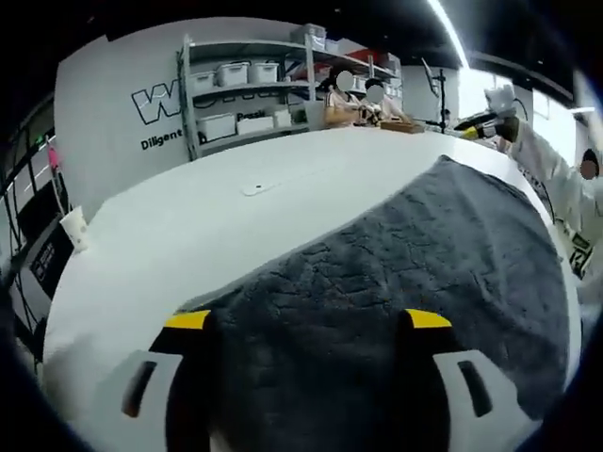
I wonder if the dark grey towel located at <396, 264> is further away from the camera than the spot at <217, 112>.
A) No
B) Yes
A

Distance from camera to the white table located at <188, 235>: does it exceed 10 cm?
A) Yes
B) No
A

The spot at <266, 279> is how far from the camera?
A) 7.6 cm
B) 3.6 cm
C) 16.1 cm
C

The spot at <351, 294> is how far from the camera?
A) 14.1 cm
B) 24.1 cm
A

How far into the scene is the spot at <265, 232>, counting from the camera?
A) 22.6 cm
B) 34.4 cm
A

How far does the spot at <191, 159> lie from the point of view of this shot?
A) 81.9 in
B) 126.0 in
A

